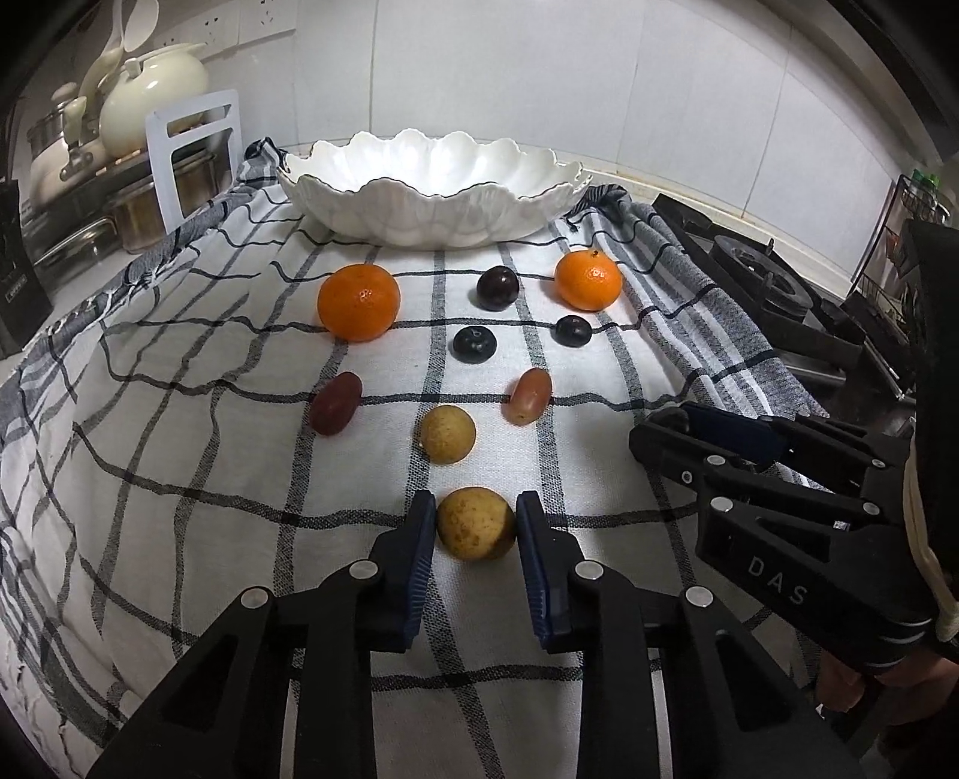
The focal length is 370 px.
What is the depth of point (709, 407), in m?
0.147
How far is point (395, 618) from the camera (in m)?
0.065
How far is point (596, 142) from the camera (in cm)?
38.4
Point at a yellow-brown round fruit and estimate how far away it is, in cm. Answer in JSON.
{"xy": [476, 523], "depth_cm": 11.0}
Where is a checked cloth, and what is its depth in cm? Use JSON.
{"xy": [179, 479], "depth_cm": 12.3}
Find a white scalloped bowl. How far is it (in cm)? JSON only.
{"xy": [432, 198], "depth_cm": 19.7}
